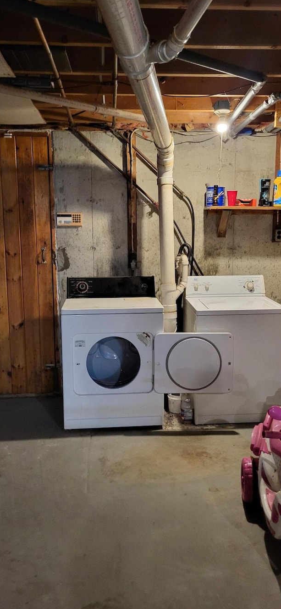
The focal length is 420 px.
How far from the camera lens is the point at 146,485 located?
7.43ft

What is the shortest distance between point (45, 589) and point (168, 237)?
2226 millimetres

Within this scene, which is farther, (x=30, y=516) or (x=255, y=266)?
(x=255, y=266)

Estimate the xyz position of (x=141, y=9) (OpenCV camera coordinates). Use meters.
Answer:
(0.00, -1.38, 2.01)

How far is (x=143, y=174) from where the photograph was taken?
133 inches

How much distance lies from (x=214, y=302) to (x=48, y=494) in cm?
172

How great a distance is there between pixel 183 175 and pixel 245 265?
0.88 m

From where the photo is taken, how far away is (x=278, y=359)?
2.92 meters

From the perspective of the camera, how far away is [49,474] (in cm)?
239

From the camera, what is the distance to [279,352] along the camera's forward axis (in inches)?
115

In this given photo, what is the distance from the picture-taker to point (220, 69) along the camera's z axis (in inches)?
82.1

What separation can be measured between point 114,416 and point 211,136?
7.49ft

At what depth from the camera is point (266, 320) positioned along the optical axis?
9.45ft

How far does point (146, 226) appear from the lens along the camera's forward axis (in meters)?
3.44

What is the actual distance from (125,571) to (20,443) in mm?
1305

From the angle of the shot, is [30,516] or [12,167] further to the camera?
[12,167]

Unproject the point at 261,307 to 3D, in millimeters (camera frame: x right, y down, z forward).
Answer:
(830, 22, 2923)

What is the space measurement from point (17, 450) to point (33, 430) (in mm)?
290

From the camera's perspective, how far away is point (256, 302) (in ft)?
10.2

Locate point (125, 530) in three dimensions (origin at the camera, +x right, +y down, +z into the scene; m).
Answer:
(-0.07, 1.03, 1.92)

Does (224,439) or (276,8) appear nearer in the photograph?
(276,8)

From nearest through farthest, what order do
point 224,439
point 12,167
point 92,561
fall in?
point 92,561 < point 224,439 < point 12,167

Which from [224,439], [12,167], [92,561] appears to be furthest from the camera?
[12,167]
